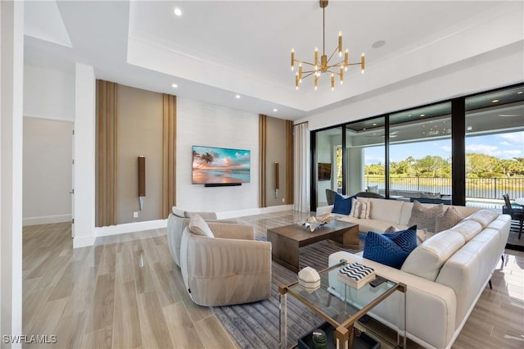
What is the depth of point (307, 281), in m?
1.452
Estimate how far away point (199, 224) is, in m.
2.021
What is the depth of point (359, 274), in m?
1.456
